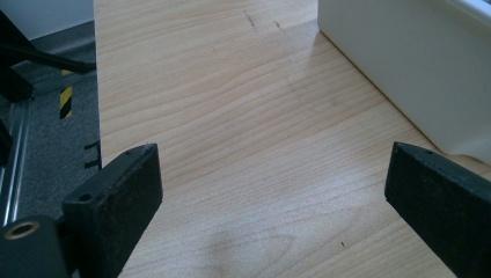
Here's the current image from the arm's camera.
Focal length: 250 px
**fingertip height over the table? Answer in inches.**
The tool tip's height over the table is 1.7 in.

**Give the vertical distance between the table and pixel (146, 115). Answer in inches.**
Pixel (146, 115) is 0.0 in above the table.

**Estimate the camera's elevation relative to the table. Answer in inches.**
The camera is 5.7 in above the table.

